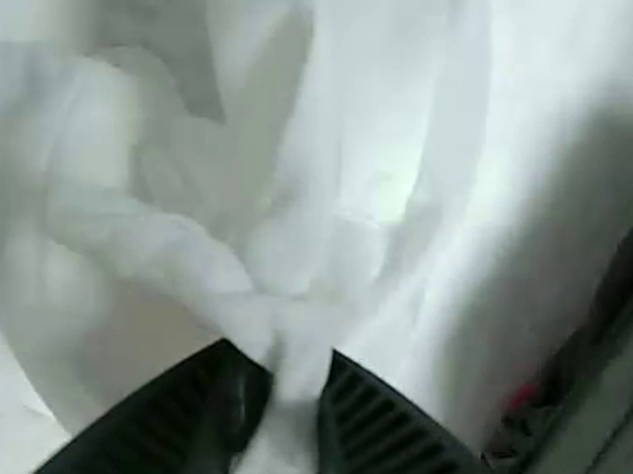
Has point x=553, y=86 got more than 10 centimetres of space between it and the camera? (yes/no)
yes

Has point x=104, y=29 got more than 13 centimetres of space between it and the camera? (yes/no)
yes

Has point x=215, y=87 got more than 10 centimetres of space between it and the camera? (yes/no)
yes

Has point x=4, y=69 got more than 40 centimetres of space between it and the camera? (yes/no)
no

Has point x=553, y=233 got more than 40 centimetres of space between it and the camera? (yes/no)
no

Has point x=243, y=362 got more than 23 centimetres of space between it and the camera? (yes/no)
no

